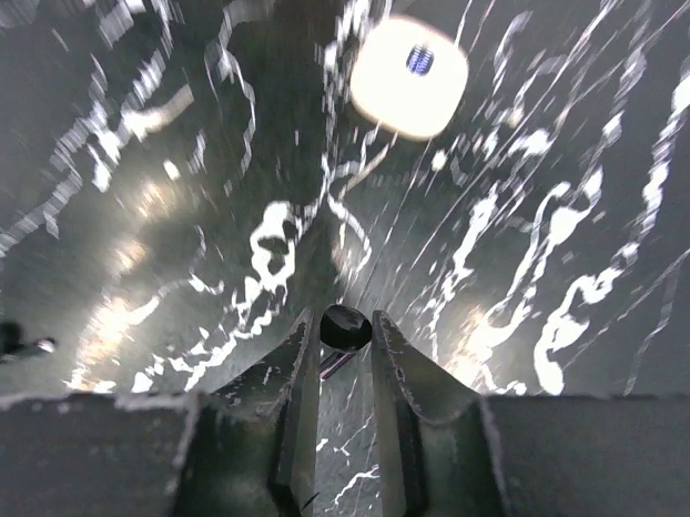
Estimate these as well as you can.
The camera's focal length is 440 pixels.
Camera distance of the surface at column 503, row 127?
It's roughly 9.2 in from the lens.
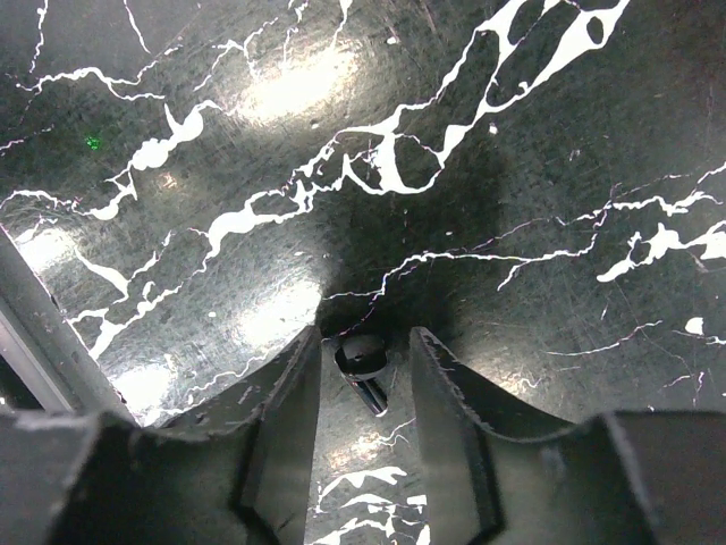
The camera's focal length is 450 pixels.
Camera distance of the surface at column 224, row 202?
It's roughly 5.7 in from the lens.
